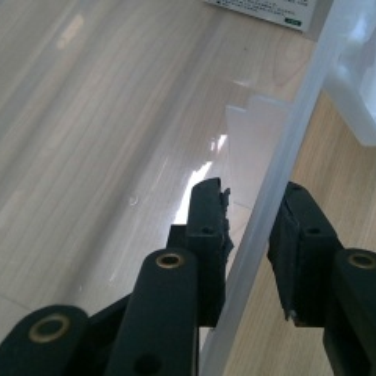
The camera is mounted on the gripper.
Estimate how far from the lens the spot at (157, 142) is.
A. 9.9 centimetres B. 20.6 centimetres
B
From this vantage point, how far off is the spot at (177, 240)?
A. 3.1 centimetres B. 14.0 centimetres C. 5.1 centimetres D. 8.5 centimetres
D
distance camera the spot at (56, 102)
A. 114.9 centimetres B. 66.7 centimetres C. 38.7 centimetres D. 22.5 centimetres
D
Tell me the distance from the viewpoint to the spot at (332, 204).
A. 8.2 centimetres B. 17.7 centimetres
B
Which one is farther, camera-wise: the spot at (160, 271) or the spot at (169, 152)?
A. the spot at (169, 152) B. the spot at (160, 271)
A
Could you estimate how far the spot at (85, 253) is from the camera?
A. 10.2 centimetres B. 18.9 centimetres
B
